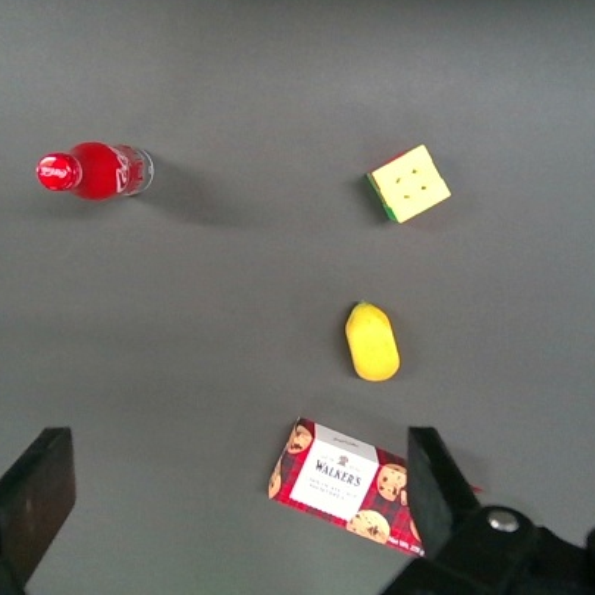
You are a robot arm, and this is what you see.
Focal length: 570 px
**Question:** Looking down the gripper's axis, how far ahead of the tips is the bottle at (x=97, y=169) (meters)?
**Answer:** Roughly 0.304 m

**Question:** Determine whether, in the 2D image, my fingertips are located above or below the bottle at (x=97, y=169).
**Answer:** Below

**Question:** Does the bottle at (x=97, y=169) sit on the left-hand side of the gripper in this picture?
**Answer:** Yes

